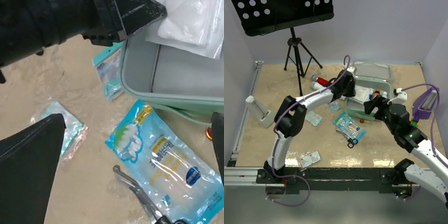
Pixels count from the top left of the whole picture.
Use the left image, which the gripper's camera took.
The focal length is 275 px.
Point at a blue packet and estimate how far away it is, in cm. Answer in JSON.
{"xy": [167, 158], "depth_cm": 34.7}
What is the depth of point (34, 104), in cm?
54.1
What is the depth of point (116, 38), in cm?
26.8
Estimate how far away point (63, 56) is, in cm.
53.5
